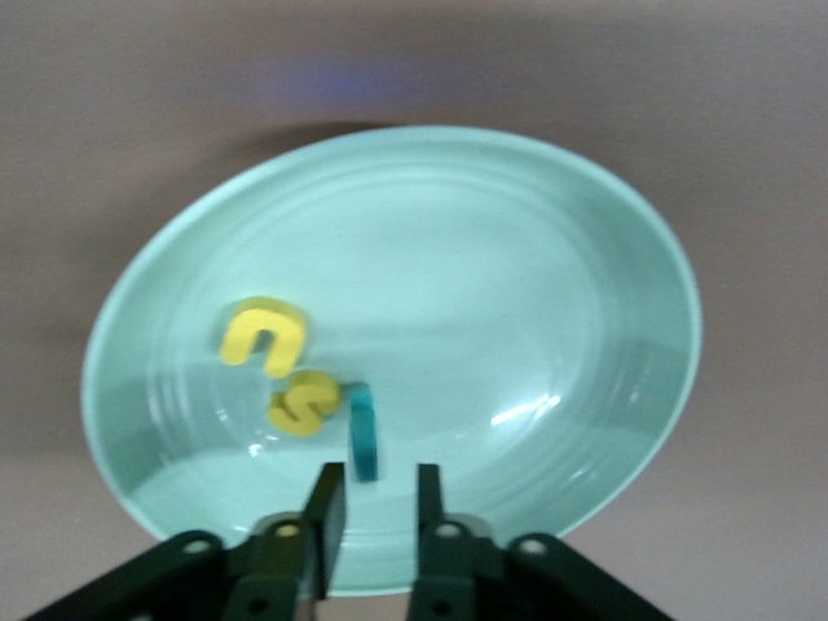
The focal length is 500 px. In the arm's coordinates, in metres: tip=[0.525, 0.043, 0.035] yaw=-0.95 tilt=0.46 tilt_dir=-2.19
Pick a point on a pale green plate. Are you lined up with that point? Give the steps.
Pale green plate: pixel (518, 259)
Spot straight below the gripper: (380, 469)
Error right in the image ≈ 0.051 m
Error up in the image ≈ 0.066 m
Image right, in the arm's axes = (cos(yaw), sin(yaw)) = (cos(-0.95), sin(-0.95)) = (0.582, -0.813)
Image up, in the arm's axes = (-sin(yaw), cos(yaw)) = (0.813, 0.582)
Move = error right · image right + error up · image up = 0.051 · (0.582, -0.813) + 0.066 · (0.813, 0.582) = (0.083, -0.003) m
Goal = tip + move = (0.525, 0.043) + (0.083, -0.003) = (0.608, 0.040) m
Distance to move = √(0.083² + (-0.003)²) = 0.083 m
Lined up (within 0.02 m)? 0.083 ≥ 0.02, so no
